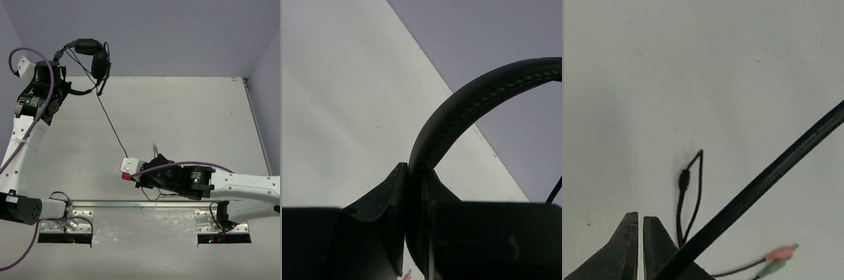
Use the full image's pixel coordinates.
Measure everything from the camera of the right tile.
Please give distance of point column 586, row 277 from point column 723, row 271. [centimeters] 31.5 centimeters
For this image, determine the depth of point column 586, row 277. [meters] 0.079 meters
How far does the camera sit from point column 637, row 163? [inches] 14.0 inches
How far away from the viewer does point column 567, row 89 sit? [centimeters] 33.9 centimeters
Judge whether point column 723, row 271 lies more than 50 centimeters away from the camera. no
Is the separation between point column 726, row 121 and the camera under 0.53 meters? yes
